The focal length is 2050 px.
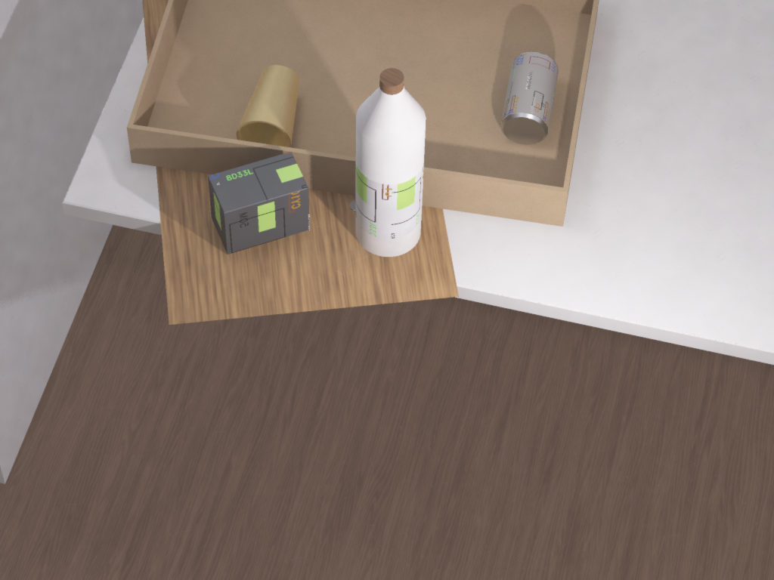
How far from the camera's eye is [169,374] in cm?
362.0

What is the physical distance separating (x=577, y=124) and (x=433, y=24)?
322 mm

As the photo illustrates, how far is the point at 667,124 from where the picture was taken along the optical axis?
2.89 metres

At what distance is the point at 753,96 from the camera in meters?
2.92

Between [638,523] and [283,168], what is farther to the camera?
[638,523]

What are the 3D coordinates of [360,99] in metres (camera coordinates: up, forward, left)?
(0.270, 2.904, 0.037)

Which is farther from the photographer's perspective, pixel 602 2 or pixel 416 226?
pixel 602 2

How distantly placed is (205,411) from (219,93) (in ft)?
2.73

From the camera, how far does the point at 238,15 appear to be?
2.99 m

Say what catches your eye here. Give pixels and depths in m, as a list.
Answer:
- box (259, 202): 2.681 m
- cup (271, 108): 2.795 m

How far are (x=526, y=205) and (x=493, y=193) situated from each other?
47mm

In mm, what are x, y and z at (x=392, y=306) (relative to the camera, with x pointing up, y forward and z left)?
(-31, 3711, -10)

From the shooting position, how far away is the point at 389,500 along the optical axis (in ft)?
11.41

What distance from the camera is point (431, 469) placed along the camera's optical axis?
3.51 metres

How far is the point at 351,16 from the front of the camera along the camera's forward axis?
9.830 ft

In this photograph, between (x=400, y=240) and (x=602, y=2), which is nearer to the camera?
(x=400, y=240)

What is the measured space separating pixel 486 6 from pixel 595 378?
870mm

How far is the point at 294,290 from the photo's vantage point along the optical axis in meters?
2.71
